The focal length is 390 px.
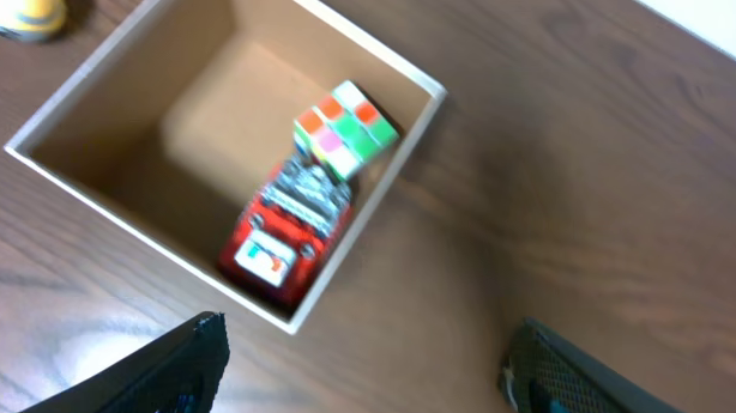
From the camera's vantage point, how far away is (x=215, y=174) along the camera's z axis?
0.319 metres

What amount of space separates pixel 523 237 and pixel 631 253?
0.118m

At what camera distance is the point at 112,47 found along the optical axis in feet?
0.746

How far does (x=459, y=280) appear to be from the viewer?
0.346 metres

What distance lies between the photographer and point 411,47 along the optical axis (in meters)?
0.378

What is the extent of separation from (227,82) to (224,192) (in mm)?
98

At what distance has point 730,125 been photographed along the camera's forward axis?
44.0 cm

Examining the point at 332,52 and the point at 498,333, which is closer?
the point at 332,52

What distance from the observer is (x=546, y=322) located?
1.164 ft

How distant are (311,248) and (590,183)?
0.297 metres

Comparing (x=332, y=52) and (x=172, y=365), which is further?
(x=332, y=52)

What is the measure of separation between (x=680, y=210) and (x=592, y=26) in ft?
0.715

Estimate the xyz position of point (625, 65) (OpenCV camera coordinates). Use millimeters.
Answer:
(283, -156, 426)

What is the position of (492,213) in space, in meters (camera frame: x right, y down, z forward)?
(0.116, 0.007, 0.363)

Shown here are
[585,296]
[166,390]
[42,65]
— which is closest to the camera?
[166,390]

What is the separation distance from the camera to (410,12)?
385 millimetres

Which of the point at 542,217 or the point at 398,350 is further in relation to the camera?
the point at 542,217

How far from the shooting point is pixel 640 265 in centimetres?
38.4

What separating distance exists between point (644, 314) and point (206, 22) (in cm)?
46.9

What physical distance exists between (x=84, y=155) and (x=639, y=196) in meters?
0.495

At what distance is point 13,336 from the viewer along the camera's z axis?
0.898 ft

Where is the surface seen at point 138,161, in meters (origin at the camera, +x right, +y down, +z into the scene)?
(-0.185, -0.037, 0.309)

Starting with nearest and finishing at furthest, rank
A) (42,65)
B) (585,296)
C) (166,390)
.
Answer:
(166,390) < (42,65) < (585,296)
